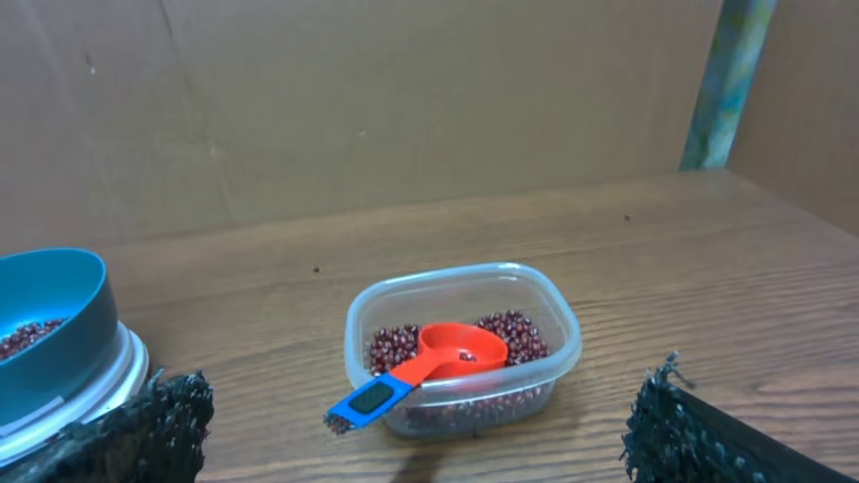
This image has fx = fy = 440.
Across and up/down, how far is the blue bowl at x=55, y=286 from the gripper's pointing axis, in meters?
0.329 meters left and 0.125 meters down.
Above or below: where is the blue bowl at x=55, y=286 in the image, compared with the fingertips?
Above.
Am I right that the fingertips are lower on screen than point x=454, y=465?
No.
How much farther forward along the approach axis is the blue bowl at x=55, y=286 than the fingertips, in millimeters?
255 millimeters.
